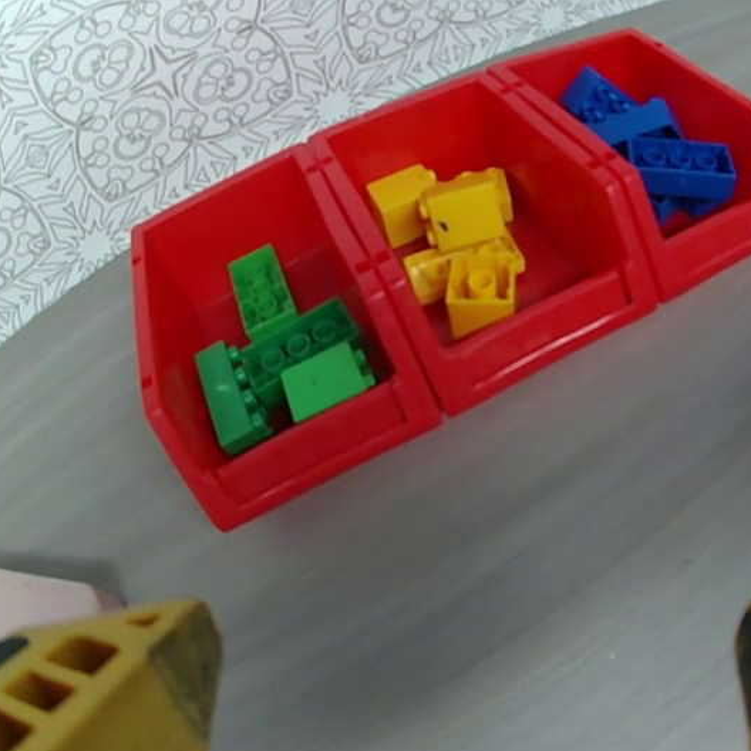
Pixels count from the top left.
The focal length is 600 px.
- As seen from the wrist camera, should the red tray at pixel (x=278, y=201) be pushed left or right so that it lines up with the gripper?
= right
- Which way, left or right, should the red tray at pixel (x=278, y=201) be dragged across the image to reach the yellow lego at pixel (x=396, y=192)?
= right
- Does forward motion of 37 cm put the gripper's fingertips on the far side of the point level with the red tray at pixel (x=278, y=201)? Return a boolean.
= true
